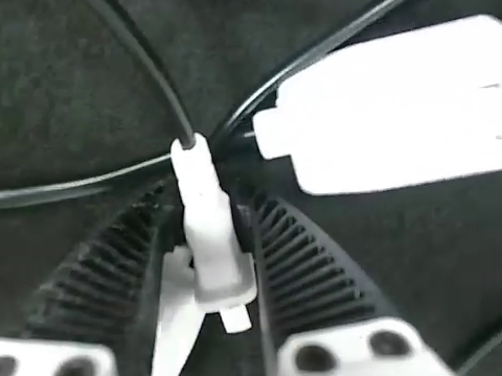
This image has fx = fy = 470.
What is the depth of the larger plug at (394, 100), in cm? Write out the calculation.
Physical size ≈ 3.5 cm
Endpoints: (383, 37), (410, 185)
Apparent size = √((410 - 383)² + (185 - 37)²) = 150 px
Distance = focal length · physical size / apparent size = 470 · 3.5 / 150 = 11.0 cm
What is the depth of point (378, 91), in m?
0.103
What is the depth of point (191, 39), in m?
0.114
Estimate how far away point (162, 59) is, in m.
0.116
